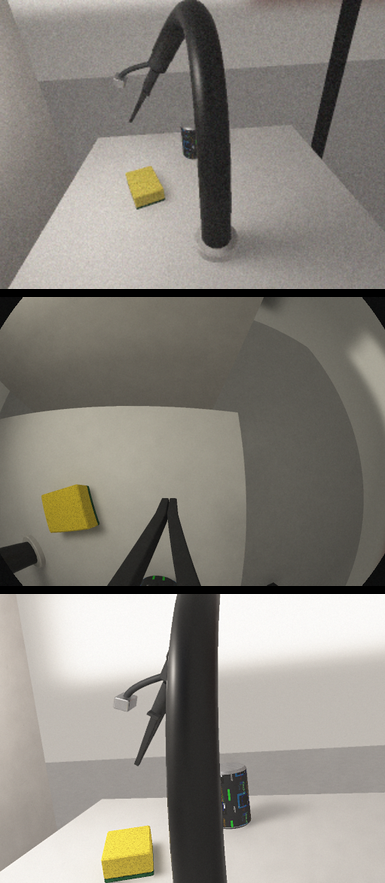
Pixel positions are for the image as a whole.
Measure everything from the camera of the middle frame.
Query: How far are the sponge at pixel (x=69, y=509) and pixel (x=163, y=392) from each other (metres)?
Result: 0.42 metres
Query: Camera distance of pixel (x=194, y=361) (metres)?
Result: 0.32 metres
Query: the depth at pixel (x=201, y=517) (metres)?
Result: 0.21 metres
